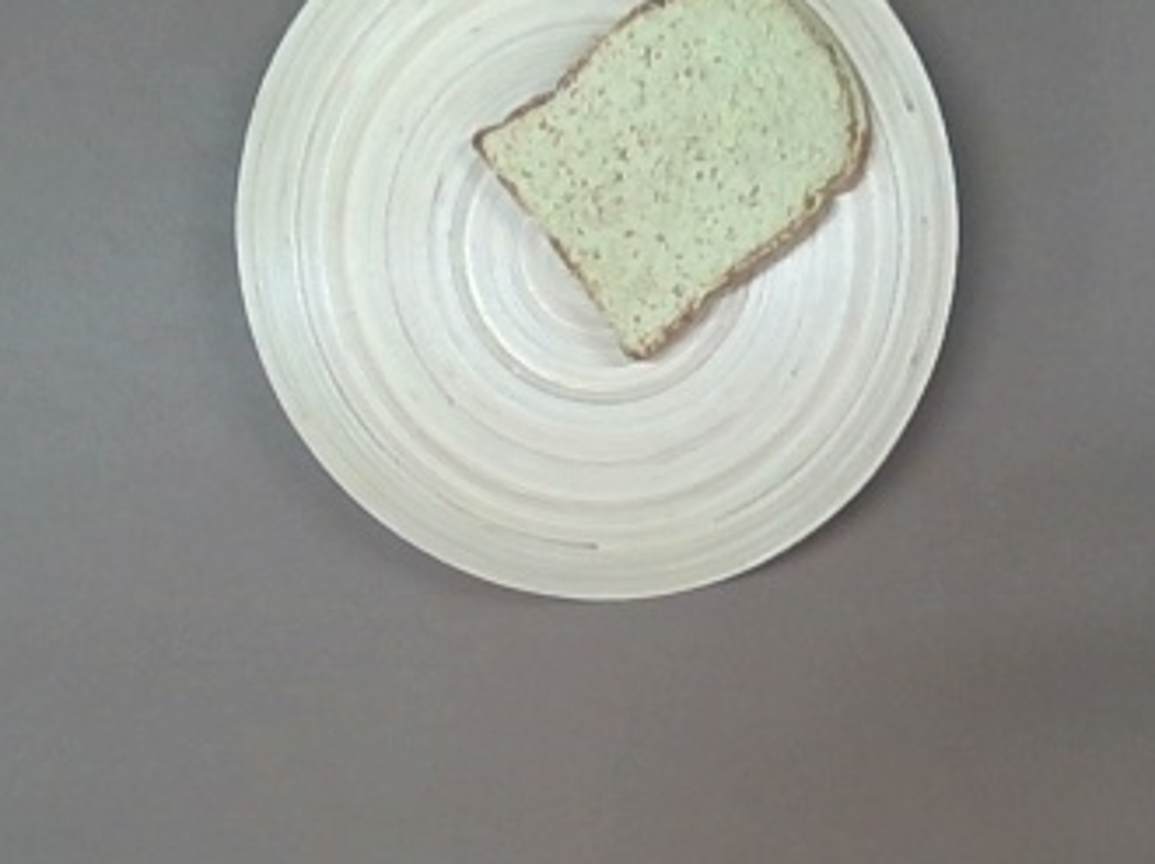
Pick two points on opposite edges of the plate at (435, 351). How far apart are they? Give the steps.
Real size ~ 29.7 cm
Edges: (239, 225), (957, 225)
Size in pixels = 957 - 239 = 718 px
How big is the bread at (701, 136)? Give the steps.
Real size ~ 13.9 cm
Edges: (558, 249), (827, 37)
Size in pixels = sqrt((827 - 558)**2 + (249 - 37)**2) = 342 px
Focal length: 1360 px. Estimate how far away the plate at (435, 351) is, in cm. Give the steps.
Depth = focal length * real size / size in pixels = 1360 * 29.7 / 718 = 56.3 cm
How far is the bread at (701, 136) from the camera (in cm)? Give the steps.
Depth = focal length * real size / size in pixels = 1360 * 13.9 / 342 = 55.3 cm
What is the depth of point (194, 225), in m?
0.603
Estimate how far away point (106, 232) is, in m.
0.603
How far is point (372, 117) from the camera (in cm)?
56.8
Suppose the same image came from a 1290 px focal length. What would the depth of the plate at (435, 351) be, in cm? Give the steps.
Depth = focal length * real size / size in pixels = 1290 * 29.7 / 718 = 53.4 cm
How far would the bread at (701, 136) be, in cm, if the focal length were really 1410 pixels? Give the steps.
Depth = focal length * real size / size in pixels = 1410 * 13.9 / 342 = 57.3 cm
